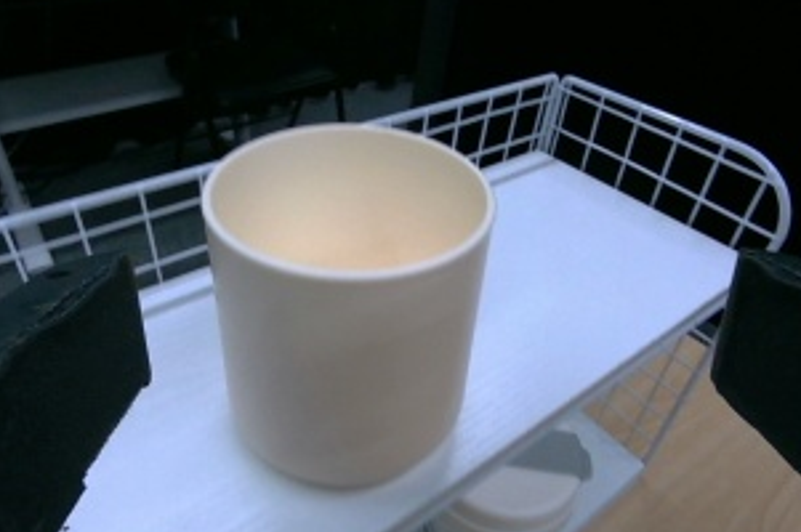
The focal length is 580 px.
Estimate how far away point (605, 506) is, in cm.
40.0
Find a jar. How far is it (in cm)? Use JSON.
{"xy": [498, 522], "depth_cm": 26.5}
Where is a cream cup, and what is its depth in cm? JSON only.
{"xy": [347, 293], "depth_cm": 13.4}
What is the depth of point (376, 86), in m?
2.53
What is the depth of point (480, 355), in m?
0.24
